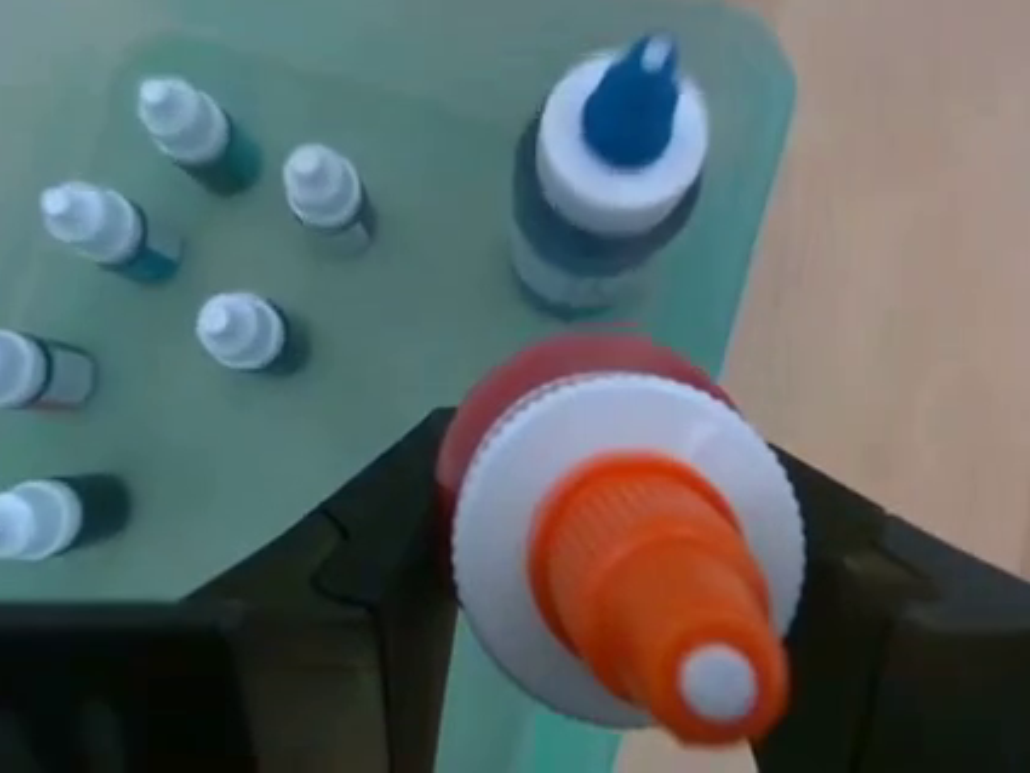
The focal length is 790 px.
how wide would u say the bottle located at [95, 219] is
About 1.7 centimeters.
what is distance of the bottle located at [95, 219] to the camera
About 18.1 centimeters.
